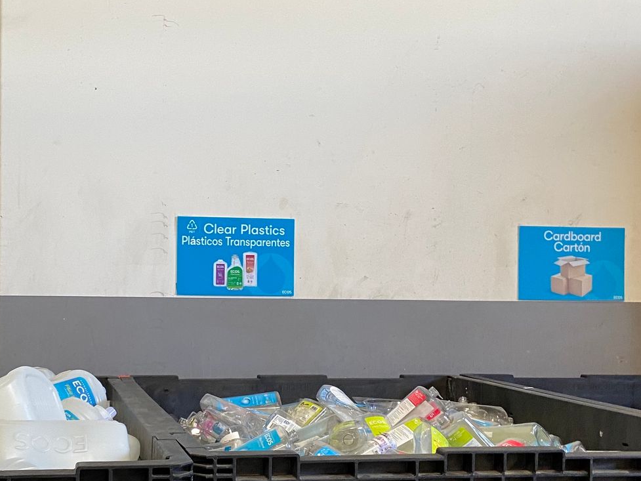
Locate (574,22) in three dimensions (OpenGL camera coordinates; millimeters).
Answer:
(894, 779, -3040)

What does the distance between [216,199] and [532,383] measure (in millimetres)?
1140

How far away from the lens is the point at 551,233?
3.02 m

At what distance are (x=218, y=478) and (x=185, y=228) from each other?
1.62 metres

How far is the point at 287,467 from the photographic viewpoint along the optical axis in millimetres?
1141

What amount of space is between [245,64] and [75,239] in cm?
82

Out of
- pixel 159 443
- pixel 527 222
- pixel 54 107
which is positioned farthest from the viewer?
pixel 527 222

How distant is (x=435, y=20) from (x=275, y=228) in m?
0.92

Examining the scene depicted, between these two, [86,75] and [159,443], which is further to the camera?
[86,75]

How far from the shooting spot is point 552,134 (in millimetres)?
3024

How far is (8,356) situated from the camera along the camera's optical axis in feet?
8.14

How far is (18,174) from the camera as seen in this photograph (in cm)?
250

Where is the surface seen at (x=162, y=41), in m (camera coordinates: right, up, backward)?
(-0.52, 0.66, -2.64)

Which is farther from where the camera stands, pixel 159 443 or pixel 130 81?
pixel 130 81

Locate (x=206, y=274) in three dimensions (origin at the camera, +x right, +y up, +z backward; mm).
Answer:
(-380, -113, -2668)

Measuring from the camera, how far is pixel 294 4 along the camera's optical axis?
9.06ft

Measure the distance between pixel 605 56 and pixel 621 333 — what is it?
999 millimetres

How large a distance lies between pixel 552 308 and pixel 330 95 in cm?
109

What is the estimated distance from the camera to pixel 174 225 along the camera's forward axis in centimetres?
265

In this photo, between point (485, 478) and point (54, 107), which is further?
point (54, 107)

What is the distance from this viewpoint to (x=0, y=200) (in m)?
2.49

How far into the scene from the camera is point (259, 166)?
8.96 feet

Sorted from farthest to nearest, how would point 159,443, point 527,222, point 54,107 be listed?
point 527,222
point 54,107
point 159,443
